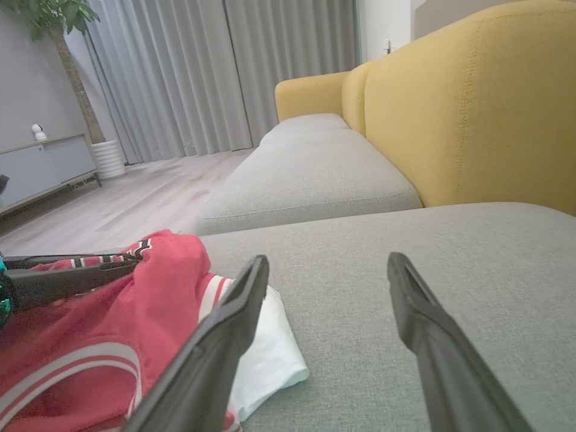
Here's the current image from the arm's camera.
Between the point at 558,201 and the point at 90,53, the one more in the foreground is the point at 558,201.
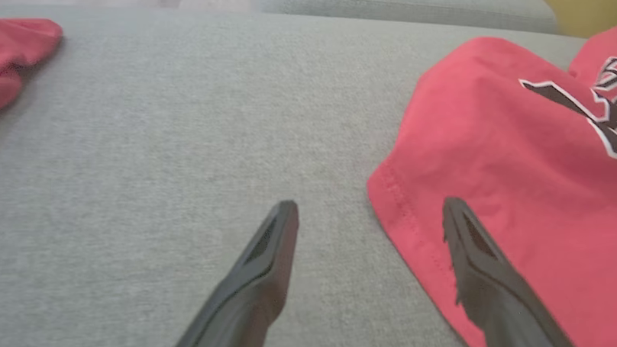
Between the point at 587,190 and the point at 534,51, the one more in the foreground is the point at 587,190.
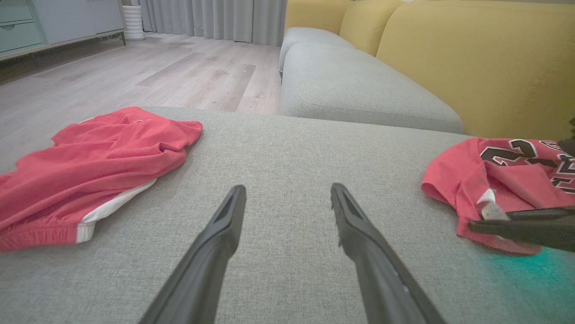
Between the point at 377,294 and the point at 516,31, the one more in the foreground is the point at 377,294.
